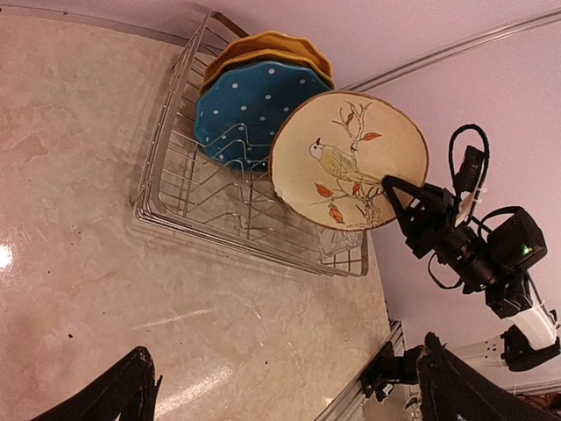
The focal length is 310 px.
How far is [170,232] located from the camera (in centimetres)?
37.3

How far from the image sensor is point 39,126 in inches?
10.29

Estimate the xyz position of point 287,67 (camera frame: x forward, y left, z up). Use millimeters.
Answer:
(335, -7, 166)

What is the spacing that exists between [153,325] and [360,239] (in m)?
0.354

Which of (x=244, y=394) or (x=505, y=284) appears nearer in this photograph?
(x=505, y=284)

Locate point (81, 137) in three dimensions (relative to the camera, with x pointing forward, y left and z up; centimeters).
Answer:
(30.1, 23.3, 8.6)

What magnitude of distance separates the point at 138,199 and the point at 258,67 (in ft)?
0.691

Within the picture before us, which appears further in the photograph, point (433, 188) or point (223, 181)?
point (223, 181)

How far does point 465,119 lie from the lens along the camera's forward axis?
71.7cm

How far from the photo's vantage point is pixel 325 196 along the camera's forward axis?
1.367 ft

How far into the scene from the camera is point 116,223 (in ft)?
1.048

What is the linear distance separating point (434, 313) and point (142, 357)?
914mm

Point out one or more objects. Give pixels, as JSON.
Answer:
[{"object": "rack", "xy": [171, 215]}]

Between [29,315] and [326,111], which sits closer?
[29,315]

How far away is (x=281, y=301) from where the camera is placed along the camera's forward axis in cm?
50.3

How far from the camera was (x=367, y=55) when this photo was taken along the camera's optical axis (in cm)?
70.8

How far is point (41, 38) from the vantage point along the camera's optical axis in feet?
0.866

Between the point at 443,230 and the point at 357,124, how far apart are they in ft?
0.537
